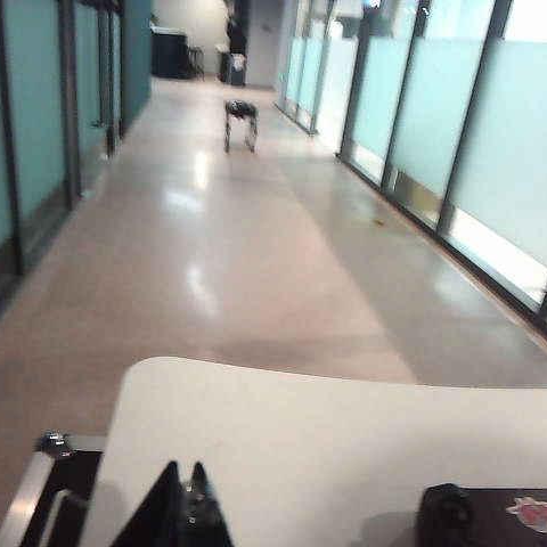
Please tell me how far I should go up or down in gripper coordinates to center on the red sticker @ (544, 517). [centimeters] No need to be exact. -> It's 29 cm down.
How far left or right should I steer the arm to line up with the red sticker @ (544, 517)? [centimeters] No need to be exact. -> About 25 cm to the right.
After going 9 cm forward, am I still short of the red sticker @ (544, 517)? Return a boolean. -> true
